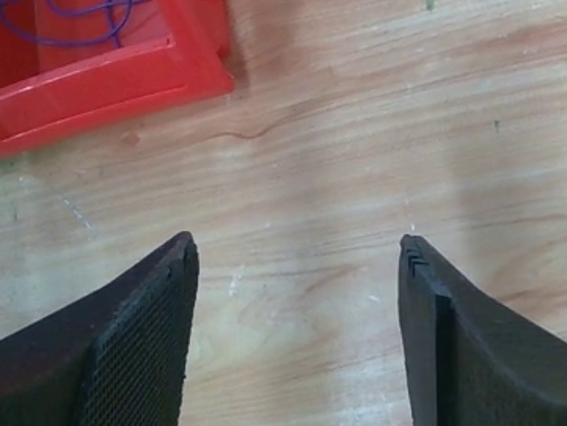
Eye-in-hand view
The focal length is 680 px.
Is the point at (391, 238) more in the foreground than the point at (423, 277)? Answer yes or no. No
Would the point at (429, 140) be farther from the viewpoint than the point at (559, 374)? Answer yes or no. Yes
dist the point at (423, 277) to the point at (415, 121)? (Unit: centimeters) Approx. 14.9 centimetres
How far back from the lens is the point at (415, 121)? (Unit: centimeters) Approx. 25.3 centimetres
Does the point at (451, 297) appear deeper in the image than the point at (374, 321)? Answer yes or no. No
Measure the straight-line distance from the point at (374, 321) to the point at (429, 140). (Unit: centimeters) Approx. 7.1 centimetres
